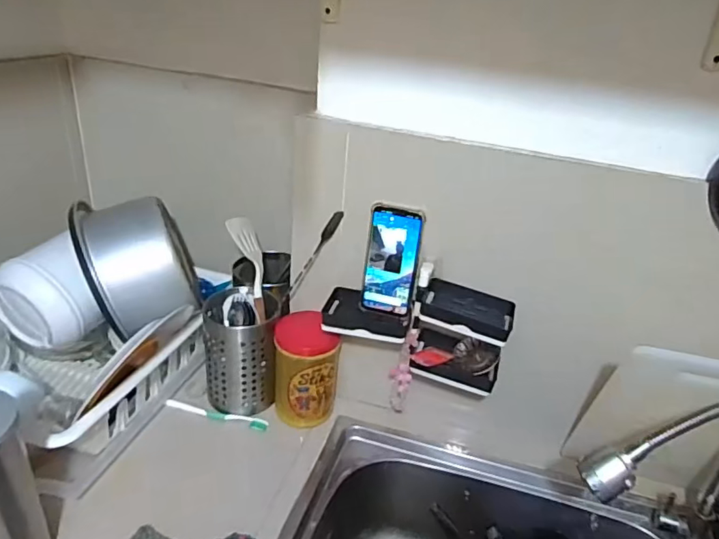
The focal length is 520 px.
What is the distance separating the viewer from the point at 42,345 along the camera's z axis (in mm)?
768

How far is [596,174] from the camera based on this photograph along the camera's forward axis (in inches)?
26.26

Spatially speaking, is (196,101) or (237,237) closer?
(237,237)

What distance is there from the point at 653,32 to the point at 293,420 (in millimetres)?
746

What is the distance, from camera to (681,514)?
2.321ft

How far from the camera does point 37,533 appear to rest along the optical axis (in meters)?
0.62

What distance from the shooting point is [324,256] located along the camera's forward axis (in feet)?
2.82

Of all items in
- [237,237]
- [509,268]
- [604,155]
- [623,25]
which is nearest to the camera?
[623,25]

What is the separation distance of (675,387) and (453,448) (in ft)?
1.19

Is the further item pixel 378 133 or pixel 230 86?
pixel 230 86

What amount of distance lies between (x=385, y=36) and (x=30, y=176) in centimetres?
67.9

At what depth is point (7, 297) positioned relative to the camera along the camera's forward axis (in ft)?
2.42

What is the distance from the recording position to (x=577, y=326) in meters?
0.78

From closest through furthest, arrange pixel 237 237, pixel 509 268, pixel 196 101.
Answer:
pixel 509 268 < pixel 237 237 < pixel 196 101

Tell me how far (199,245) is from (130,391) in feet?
1.15

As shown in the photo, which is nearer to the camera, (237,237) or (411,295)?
(411,295)

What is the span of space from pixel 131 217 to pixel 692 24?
2.592ft

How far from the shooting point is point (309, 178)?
76.0cm

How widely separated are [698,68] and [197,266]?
0.90m

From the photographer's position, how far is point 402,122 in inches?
28.69

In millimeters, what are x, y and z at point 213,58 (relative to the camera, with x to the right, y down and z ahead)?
(-249, -366, 913)

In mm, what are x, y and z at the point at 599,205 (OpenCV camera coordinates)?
(331, -89, 693)

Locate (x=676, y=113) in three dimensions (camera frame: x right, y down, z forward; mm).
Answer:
(389, -192, 609)
